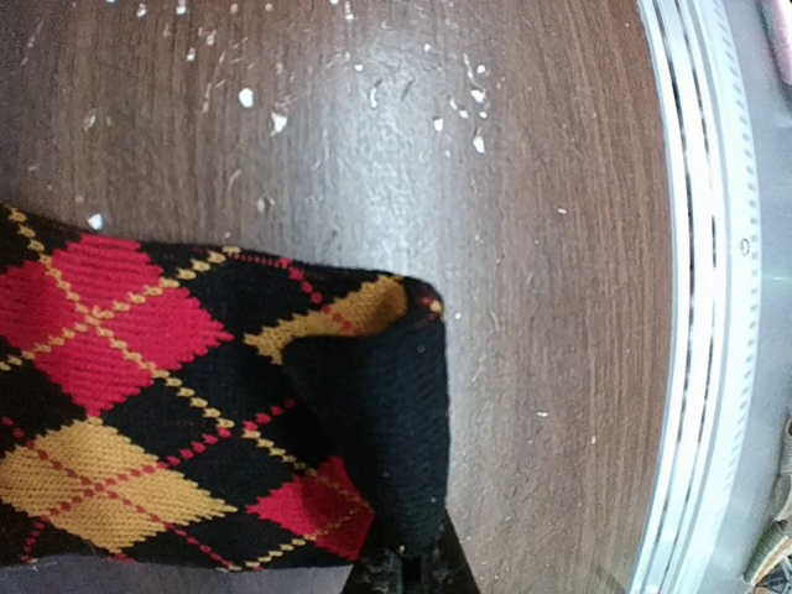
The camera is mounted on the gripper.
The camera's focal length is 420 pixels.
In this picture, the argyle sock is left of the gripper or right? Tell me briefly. Left for the argyle sock.
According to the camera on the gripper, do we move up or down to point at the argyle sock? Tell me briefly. In the picture, up.
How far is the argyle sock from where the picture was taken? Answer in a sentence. I'd estimate 7.4cm.
